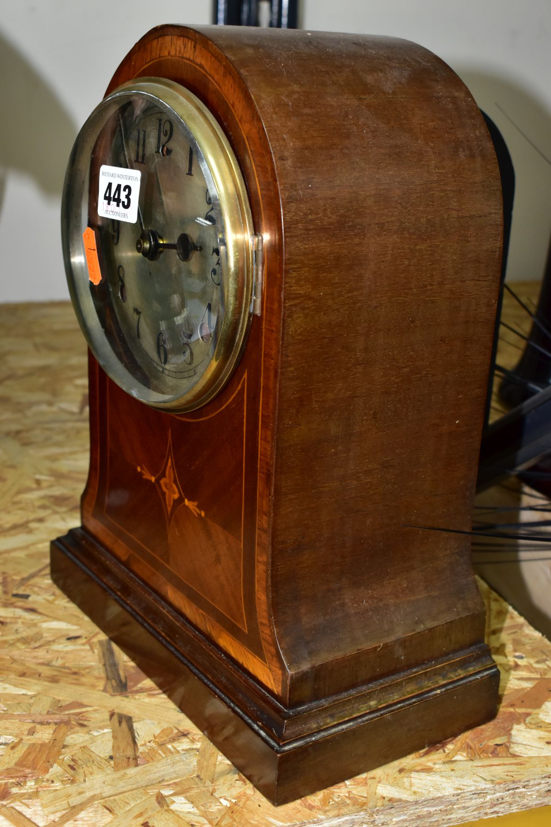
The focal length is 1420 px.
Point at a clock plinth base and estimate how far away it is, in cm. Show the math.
Pixel: (253, 710)
Endpoints: (54, 581), (471, 727)
Size in pixels = sqrt((471 - 54)**2 + (727 - 581)**2) = 442 px
True size ~ 18.7 cm
Distance = focal length * true size / size in pixels = 1420 * 18.7 / 442 = 60.1 cm
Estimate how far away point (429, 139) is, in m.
0.553
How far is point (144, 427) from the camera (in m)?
0.648
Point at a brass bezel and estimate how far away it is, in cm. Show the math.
Pixel: (232, 236)
Endpoints: (150, 78), (185, 410)
Size in pixels = sqrt((185 - 150)**2 + (410 - 78)**2) = 334 px
True size ~ 13.0 cm
Distance = focal length * true size / size in pixels = 1420 * 13.0 / 334 = 55.3 cm
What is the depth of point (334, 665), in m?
0.574
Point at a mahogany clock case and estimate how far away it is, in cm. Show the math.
Pixel: (317, 425)
Endpoints: (277, 801), (357, 37)
Size in pixels = sqrt((357 - 277)**2 + (801 - 37)**2) = 768 px
True size ~ 30.9 cm
Distance = focal length * true size / size in pixels = 1420 * 30.9 / 768 = 57.1 cm
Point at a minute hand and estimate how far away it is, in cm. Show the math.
Pixel: (129, 166)
Endpoints: (119, 112), (143, 231)
Size in pixels = sqrt((143 - 119)**2 + (231 - 112)**2) = 121 px
True size ~ 5.1 cm
Distance = focal length * true size / size in pixels = 1420 * 5.1 / 121 = 59.9 cm
